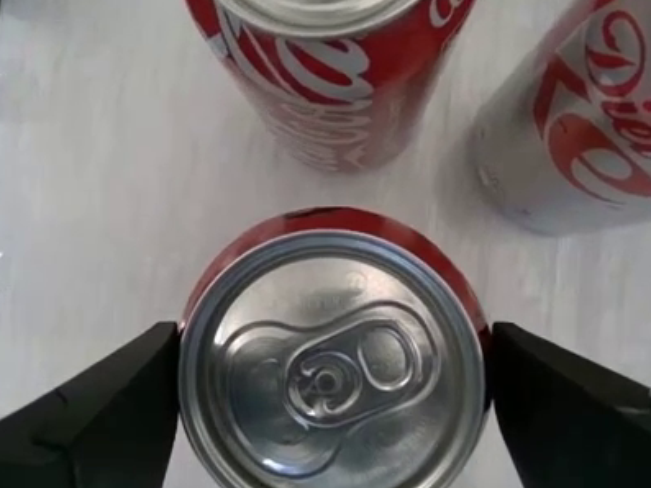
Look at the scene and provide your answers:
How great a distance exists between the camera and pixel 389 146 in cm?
17.7

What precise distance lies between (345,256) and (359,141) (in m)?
0.069

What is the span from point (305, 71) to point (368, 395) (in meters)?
0.061

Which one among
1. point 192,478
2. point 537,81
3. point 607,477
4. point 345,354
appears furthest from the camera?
point 192,478

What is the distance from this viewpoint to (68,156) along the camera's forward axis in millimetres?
220

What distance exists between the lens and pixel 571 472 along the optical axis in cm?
7.9

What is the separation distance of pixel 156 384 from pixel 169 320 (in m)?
0.138

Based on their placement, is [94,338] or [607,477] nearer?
[607,477]

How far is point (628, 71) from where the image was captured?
101 mm

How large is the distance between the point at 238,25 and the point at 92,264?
0.504ft

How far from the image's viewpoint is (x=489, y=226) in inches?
8.25

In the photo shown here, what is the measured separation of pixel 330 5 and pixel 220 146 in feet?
0.429

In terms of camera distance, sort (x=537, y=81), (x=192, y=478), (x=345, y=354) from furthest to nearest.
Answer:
(x=192, y=478) → (x=537, y=81) → (x=345, y=354)

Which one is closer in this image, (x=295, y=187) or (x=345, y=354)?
(x=345, y=354)

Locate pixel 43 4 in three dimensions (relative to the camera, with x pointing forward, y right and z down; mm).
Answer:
(224, -123, -104)

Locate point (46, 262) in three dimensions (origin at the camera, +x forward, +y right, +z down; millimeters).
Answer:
(217, -119, 8)

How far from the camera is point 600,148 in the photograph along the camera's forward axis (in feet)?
0.386

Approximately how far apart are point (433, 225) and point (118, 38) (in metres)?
0.153

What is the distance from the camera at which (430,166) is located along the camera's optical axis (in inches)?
8.35

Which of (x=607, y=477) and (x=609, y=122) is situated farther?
(x=609, y=122)

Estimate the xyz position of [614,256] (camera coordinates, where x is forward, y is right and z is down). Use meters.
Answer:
(0.206, 0.109, 0.005)

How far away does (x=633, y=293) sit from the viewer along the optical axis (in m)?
0.205

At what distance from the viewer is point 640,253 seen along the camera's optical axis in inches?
8.11
